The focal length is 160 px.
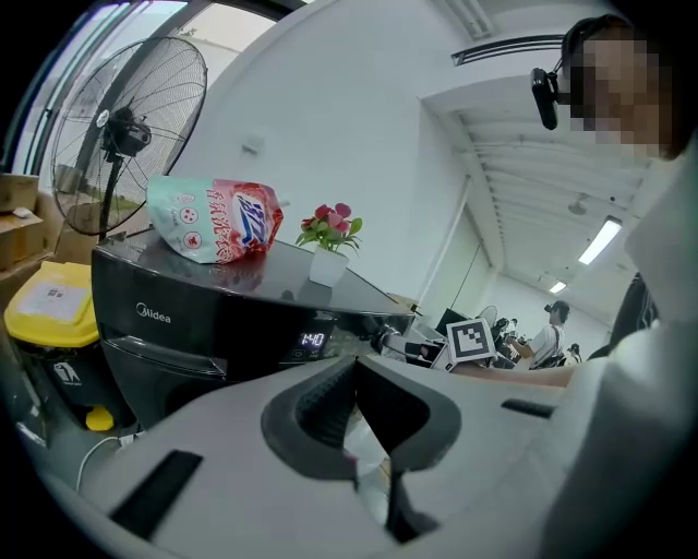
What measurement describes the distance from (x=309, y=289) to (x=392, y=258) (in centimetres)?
122.1

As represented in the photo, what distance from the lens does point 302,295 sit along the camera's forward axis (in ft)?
0.755

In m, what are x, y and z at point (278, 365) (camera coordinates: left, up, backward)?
(0.104, -0.127, -0.205)

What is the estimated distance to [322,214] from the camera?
0.286 m

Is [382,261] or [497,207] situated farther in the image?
[497,207]

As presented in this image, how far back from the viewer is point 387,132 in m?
0.939

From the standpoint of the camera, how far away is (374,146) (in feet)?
3.089

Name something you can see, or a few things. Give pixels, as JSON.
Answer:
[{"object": "washing machine", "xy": [164, 351]}]

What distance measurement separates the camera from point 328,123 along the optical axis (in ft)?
2.450

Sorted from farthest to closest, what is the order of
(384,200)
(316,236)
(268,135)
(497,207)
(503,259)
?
(503,259)
(497,207)
(384,200)
(268,135)
(316,236)

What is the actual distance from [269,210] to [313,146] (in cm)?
74.1

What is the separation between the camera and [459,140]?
123.9 cm

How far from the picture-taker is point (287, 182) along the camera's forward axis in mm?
784

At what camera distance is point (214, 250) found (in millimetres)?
175

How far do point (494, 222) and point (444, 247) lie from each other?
71.77 inches

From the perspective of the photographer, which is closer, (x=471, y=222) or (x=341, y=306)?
(x=341, y=306)

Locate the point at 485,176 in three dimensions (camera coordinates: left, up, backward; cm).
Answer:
(-182.7, 135.6, -167.0)

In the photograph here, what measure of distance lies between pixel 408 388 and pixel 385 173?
129.1 centimetres
